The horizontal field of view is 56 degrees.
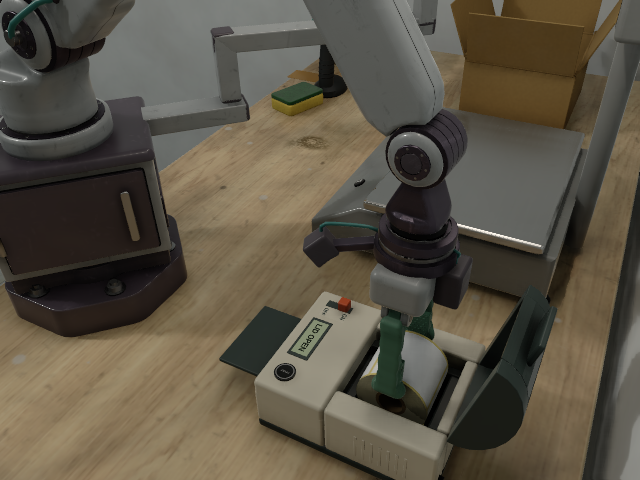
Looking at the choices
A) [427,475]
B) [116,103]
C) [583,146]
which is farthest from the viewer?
[583,146]

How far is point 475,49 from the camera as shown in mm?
1095

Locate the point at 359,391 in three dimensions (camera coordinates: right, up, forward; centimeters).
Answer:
(3.9, -14.8, 58.5)

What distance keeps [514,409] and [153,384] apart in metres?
0.402

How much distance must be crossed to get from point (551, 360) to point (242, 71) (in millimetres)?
1547

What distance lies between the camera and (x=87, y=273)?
2.427 feet

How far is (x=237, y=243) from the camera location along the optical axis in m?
0.885

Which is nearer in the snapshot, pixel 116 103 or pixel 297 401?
pixel 297 401

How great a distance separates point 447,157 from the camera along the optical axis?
16.26 inches

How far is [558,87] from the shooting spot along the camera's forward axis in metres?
1.074

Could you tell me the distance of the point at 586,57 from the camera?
106.6 centimetres

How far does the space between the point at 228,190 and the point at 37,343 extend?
15.43 inches

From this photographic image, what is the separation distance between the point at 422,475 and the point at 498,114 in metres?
0.806

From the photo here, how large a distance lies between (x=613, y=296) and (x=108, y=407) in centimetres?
63.2

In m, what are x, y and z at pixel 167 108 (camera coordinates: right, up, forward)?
(-0.193, 0.166, 0.757)

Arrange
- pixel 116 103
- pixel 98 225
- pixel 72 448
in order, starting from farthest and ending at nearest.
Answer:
1. pixel 116 103
2. pixel 98 225
3. pixel 72 448

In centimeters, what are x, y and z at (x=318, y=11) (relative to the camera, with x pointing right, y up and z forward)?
(-0.1, 15.5, 40.7)

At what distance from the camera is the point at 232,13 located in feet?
6.128

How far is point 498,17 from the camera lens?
3.371 ft

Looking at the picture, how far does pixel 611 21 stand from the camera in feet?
3.407

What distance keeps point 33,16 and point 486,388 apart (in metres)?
0.514

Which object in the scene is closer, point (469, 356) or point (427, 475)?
point (427, 475)
